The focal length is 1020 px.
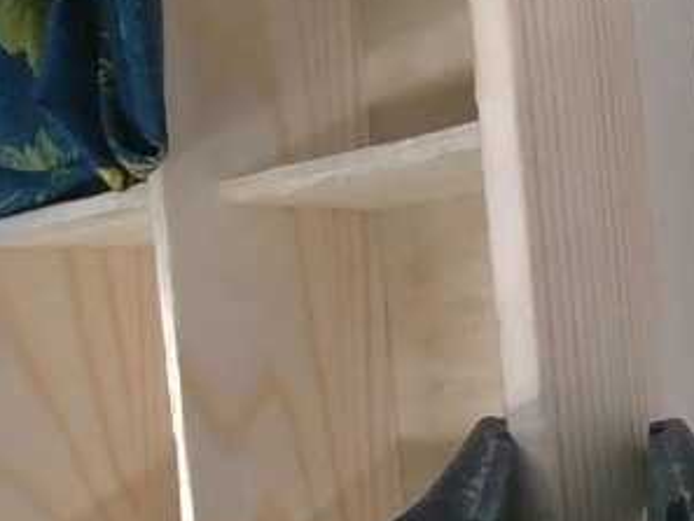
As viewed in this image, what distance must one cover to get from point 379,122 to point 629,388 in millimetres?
96

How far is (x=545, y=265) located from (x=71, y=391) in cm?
14.4

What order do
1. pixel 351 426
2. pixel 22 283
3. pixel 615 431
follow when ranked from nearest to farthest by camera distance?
pixel 615 431 < pixel 351 426 < pixel 22 283

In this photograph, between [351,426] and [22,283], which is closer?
[351,426]

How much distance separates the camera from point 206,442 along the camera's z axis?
0.606 feet

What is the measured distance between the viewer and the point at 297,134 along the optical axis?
0.205 metres

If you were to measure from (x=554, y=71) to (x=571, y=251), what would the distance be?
23 mm

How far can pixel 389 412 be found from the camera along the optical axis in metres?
0.210

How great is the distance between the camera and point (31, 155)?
198 millimetres

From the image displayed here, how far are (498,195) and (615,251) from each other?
0.068 feet

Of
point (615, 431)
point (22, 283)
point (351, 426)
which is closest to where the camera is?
point (615, 431)

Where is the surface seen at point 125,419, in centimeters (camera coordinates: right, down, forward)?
(-4.8, 3.6, 24.5)

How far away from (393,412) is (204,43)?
79 mm

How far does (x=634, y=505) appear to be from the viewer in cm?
13.5

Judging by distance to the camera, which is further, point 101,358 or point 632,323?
point 101,358

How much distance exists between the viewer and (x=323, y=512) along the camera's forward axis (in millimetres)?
197

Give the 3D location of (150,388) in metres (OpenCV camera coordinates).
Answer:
(-0.043, 0.030, 0.249)

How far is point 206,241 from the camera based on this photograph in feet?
0.624

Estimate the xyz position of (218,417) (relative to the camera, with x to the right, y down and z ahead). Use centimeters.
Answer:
(-2.2, 2.8, 18.7)

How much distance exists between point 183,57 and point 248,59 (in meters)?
0.013

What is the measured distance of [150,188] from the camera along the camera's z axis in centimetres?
19.1

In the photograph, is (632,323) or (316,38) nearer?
(632,323)

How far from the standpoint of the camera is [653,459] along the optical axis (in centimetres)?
12.6
